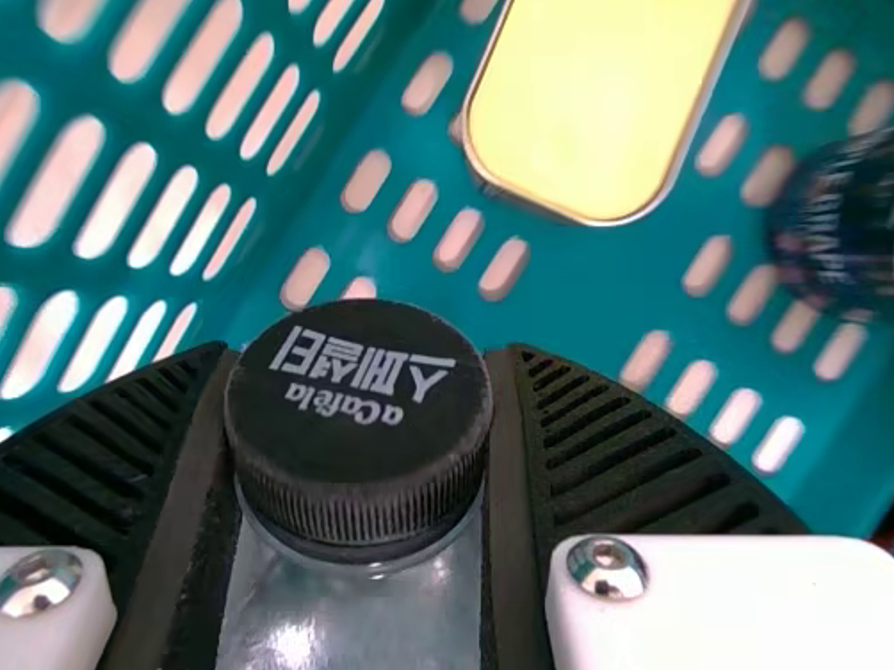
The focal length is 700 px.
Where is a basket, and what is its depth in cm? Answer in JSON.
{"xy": [154, 123], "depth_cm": 13.3}
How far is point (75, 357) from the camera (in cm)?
15.6
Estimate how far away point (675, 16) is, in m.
0.176
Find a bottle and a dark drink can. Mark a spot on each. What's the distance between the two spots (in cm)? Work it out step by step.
Bottle: pixel (358, 401), depth ≈ 10.2 cm
Dark drink can: pixel (877, 221), depth ≈ 16.9 cm
Difference in the image plane ≈ 12.6 cm
Depth difference = 16.9 - 10.2 = 6.7 cm
Total distance = sqrt(difference in the image plane^2 + depth difference^2) = sqrt(12.6^2 + 6.7^2) = 14.3 cm
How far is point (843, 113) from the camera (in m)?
0.225
